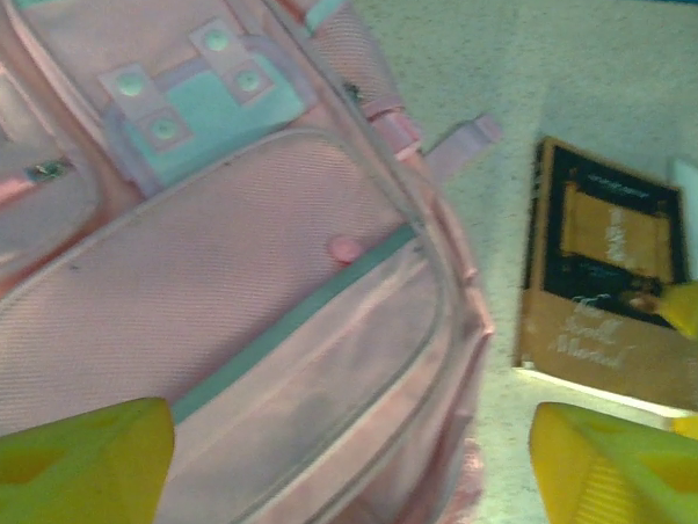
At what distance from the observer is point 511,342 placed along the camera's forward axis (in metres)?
0.341

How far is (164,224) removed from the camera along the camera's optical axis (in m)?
0.226

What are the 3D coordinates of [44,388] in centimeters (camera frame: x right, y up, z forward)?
(-13.1, -5.5, 19.1)

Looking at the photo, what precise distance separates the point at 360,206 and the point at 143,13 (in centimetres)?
17.9

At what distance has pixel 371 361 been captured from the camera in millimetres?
229

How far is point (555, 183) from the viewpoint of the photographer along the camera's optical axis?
15.18 inches

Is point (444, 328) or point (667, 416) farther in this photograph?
point (667, 416)

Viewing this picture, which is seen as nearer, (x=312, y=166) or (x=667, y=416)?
(x=312, y=166)

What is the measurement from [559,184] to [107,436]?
0.394 meters

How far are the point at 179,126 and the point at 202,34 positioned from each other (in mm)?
68

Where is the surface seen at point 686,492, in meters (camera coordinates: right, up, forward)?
(0.051, -0.035, 0.069)

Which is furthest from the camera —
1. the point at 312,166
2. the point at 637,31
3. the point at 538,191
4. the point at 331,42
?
the point at 637,31

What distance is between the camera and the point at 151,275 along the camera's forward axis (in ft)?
0.709

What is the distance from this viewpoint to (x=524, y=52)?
44.3cm

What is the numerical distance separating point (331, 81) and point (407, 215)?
0.312 feet

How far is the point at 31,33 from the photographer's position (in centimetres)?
24.9

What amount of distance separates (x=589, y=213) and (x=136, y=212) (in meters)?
0.351

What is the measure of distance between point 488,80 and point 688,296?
260 mm

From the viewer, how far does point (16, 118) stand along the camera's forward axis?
235mm

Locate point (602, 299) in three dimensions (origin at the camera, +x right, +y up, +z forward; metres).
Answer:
(0.201, -0.030, 0.358)

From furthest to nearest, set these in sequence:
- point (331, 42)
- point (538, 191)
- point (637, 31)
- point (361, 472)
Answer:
point (637, 31)
point (538, 191)
point (331, 42)
point (361, 472)

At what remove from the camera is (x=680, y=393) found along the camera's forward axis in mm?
342

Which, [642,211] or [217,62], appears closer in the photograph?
[217,62]
